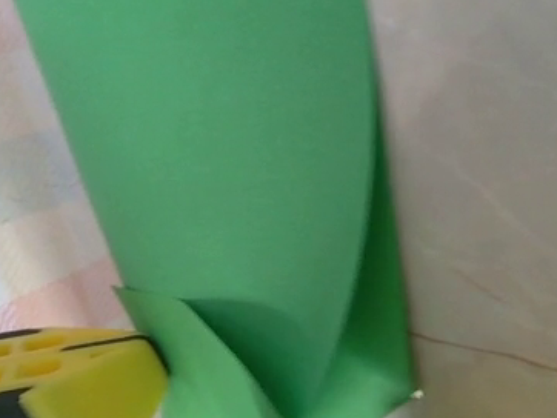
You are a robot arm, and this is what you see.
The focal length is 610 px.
The camera sees the surface at [134, 245] at a depth of 14.7 cm.
Relative to the camera, the surface at [331, 392] sits at a depth of 10.4 cm.
In camera coordinates, the surface at [343, 404] has a depth of 10.2 cm.
